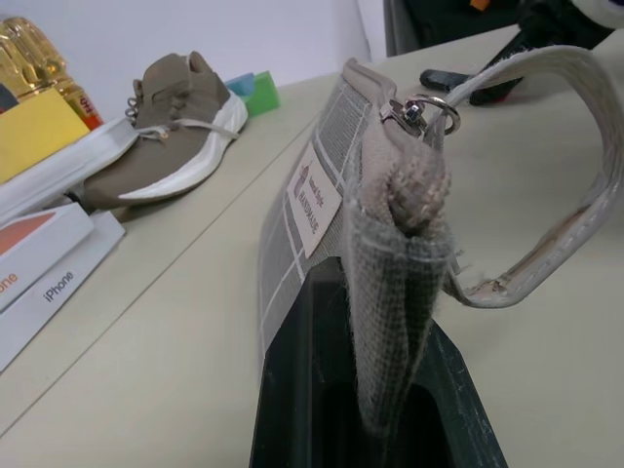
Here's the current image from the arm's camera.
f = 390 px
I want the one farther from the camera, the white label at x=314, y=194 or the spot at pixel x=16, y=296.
The spot at pixel x=16, y=296.

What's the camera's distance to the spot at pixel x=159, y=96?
420 mm.

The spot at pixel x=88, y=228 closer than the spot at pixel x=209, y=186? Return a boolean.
True

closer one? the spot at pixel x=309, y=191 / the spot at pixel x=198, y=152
The spot at pixel x=309, y=191.

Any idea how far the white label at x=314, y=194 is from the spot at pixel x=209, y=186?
284 mm.

